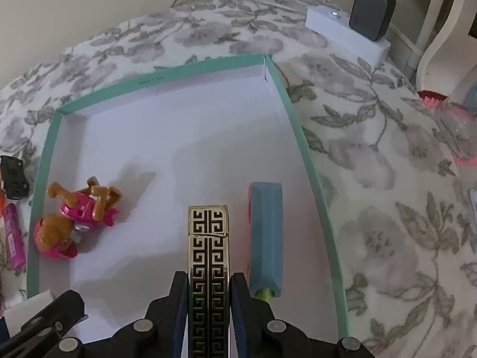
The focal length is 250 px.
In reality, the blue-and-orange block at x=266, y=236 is two centimetres wide.
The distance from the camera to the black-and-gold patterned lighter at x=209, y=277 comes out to twelve centimetres.
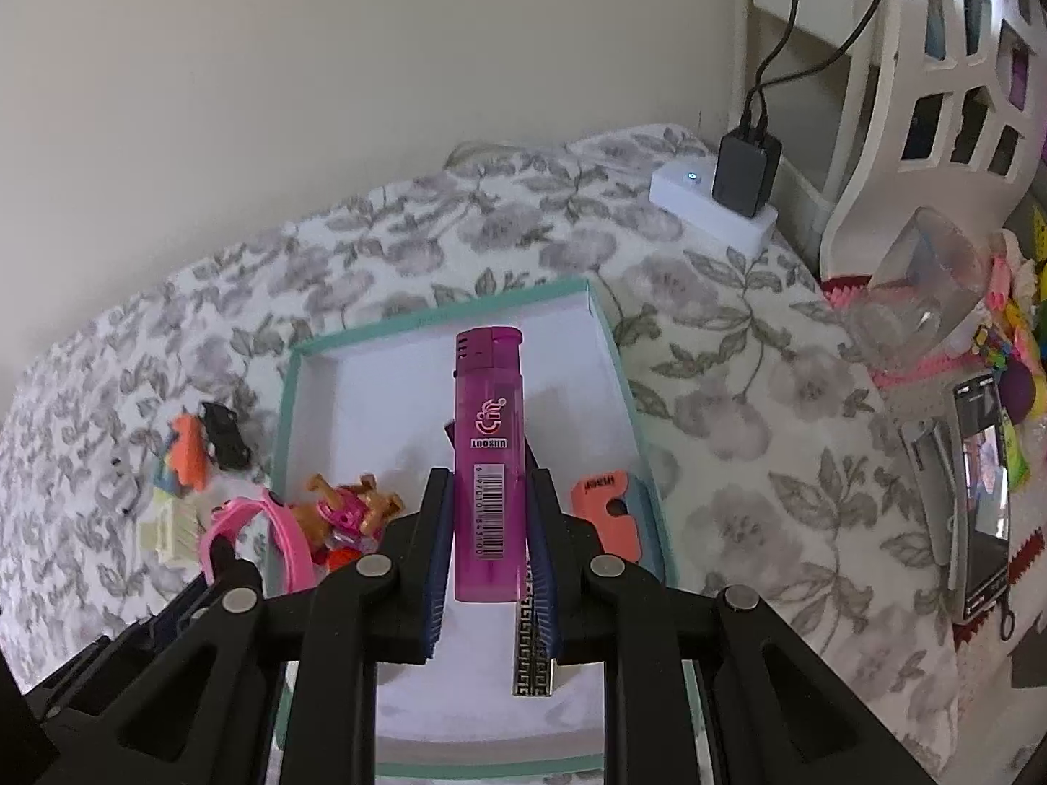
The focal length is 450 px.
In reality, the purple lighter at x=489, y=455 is two centimetres wide.
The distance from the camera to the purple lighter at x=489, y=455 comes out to twelve centimetres.
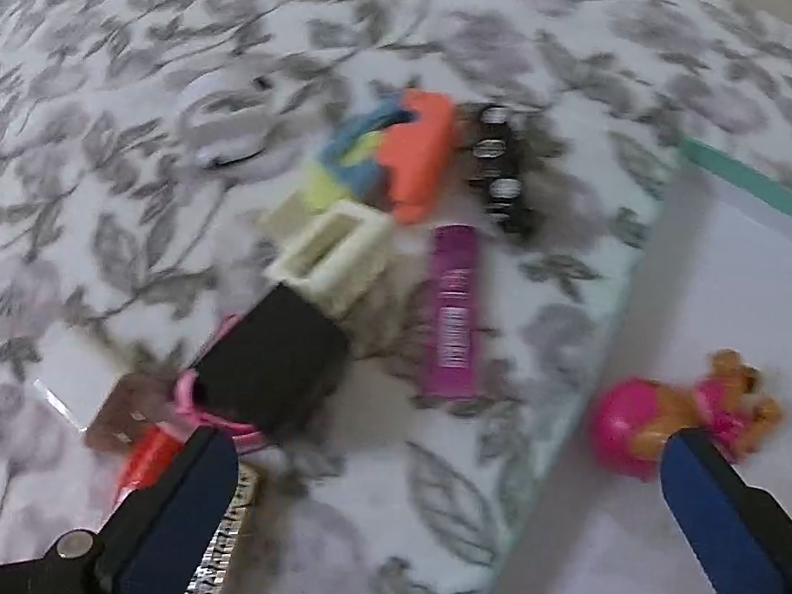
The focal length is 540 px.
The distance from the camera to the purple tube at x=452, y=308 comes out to twenty-three centimetres.
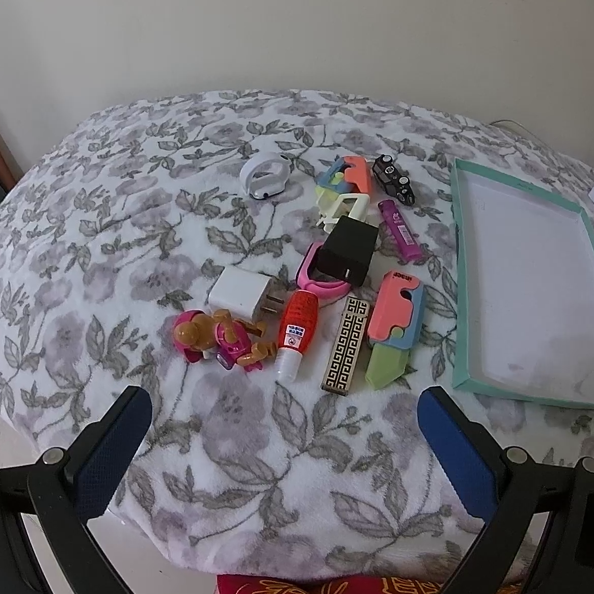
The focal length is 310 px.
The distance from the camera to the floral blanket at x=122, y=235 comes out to thirty-five centimetres.
